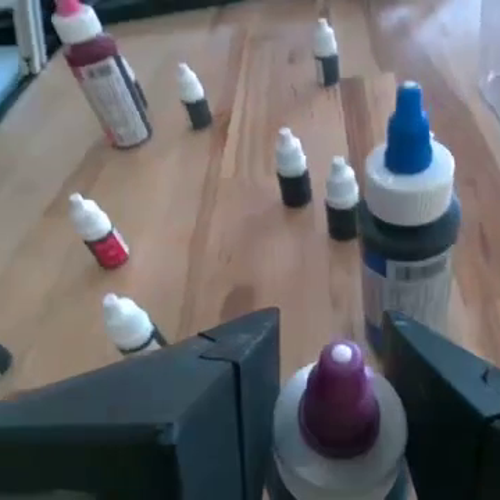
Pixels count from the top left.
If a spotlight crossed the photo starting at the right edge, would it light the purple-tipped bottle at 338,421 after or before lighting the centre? before
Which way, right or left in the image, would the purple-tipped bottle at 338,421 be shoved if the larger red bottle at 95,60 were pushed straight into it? right
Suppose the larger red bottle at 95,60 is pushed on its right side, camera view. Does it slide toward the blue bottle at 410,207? no
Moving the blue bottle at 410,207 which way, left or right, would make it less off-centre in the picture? left
